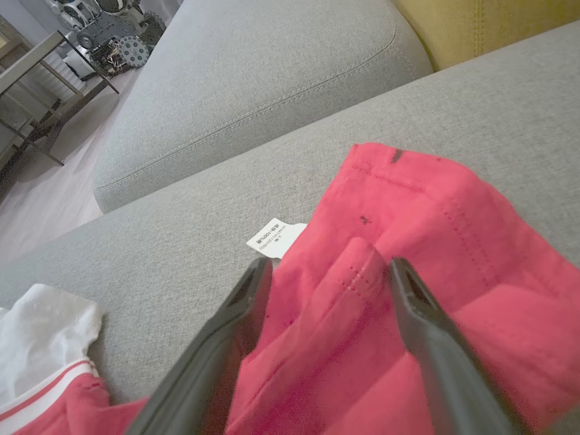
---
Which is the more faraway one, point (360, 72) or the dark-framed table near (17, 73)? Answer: dark-framed table near (17, 73)
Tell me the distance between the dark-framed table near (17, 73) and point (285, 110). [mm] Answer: 2011
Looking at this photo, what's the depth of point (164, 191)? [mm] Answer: 329
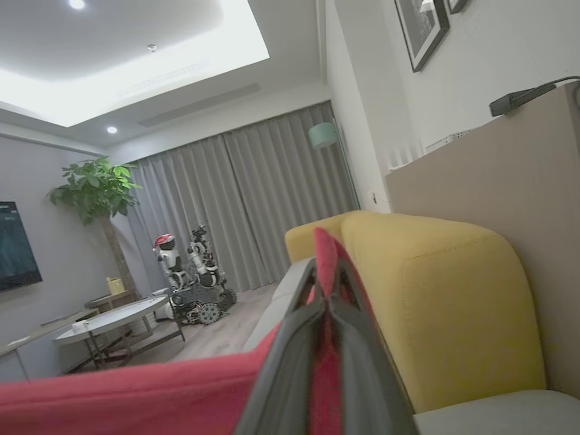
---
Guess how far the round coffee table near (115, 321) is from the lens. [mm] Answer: 2180
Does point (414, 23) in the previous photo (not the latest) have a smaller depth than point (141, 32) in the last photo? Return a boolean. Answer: true
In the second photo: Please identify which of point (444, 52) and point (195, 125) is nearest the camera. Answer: point (444, 52)
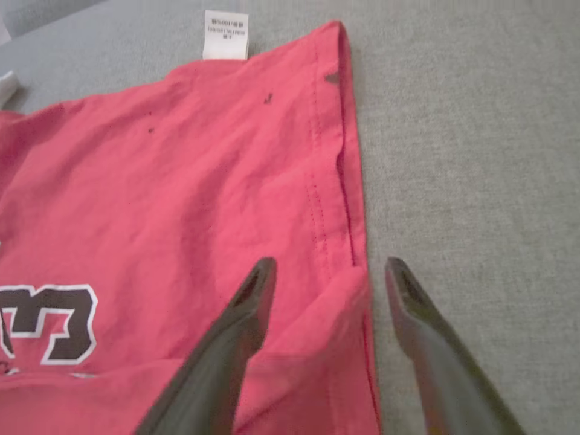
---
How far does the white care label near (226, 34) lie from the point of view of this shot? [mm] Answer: 196
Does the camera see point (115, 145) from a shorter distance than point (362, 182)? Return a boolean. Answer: false
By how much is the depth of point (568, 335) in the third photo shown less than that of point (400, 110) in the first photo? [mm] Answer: 123
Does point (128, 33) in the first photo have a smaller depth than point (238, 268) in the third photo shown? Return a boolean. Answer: false
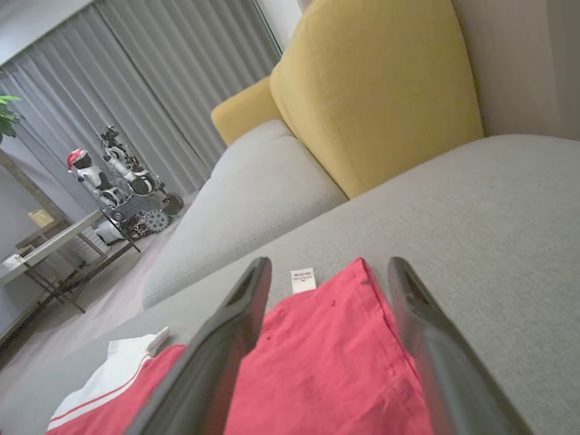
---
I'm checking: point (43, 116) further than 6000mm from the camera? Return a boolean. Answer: false
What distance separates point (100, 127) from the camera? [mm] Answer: 3661
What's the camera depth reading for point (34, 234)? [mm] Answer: 2724
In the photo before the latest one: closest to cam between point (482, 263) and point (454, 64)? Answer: point (482, 263)
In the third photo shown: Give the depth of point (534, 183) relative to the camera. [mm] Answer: 126
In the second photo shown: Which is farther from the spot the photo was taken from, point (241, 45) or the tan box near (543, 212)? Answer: point (241, 45)
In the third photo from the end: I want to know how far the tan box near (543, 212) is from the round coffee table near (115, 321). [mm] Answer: 2500
